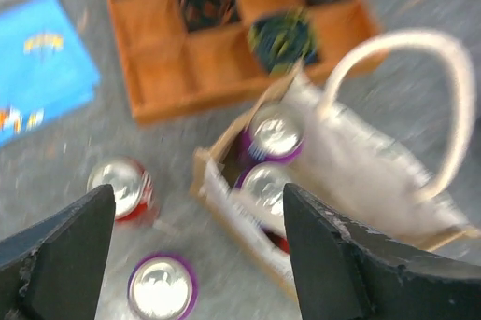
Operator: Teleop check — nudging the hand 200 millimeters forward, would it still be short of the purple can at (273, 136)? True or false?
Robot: false
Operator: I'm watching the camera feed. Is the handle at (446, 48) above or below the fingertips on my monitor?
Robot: The handle at (446, 48) appears above the fingertips in the 2D image.
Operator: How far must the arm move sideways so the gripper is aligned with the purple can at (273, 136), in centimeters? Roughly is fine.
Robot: Estimate: 7 centimeters right.
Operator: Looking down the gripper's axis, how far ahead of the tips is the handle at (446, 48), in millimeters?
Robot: About 128 millimeters, forward only.
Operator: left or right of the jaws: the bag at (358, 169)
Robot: From what I can see, right.
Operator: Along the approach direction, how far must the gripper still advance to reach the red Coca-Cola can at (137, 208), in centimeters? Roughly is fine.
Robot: Around 9 centimeters forward.
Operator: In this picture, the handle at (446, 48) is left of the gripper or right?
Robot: The answer is right.
